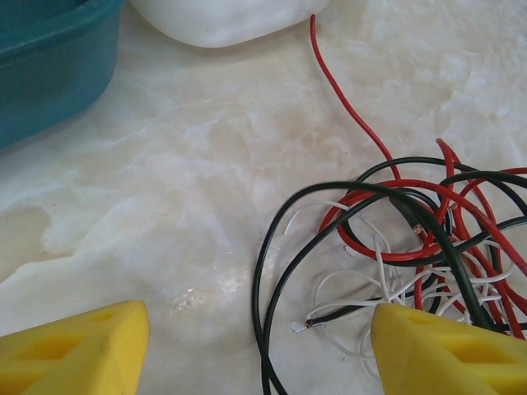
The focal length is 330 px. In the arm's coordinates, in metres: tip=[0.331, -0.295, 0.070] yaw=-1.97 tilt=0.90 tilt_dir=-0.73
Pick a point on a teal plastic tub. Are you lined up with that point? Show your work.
Teal plastic tub: pixel (58, 43)
Where the gripper would land if lowered vertically: (213, 321)
Error right in the image ≈ -0.065 m
Error up in the image ≈ 0.069 m
Image right, in the arm's axes = (cos(yaw), sin(yaw)) = (cos(-1.97), sin(-1.97)) = (-0.389, -0.921)
Image up, in the arm's axes = (-sin(yaw), cos(yaw)) = (0.921, -0.389)
Move = error right * image right + error up * image up = -0.065 * (-0.389, -0.921) + 0.069 * (0.921, -0.389) = (0.089, 0.033) m
Goal = tip + move = (0.331, -0.295) + (0.089, 0.033) = (0.420, -0.262) m
Length of the move = sqrt(0.089^2 + 0.033^2) = 0.095 m
Lined up (within 0.02 m)? 0.095 >= 0.02, so no
